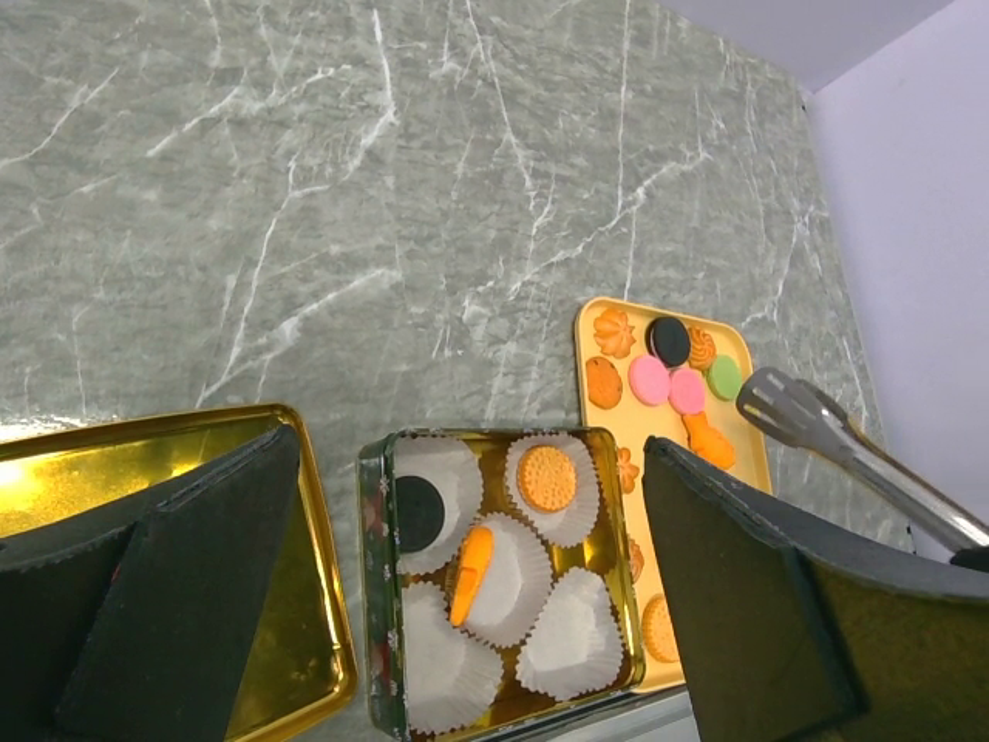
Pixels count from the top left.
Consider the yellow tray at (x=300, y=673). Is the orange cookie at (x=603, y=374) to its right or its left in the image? right
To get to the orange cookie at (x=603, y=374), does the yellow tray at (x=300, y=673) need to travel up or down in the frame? up
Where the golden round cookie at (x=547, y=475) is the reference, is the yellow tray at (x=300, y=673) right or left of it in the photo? left
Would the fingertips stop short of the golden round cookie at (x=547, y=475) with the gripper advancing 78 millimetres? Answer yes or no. Yes.
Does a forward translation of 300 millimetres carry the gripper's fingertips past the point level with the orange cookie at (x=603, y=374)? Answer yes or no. Yes.
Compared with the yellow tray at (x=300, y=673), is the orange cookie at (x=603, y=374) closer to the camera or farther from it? farther
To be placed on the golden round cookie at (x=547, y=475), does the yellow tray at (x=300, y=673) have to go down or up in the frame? up
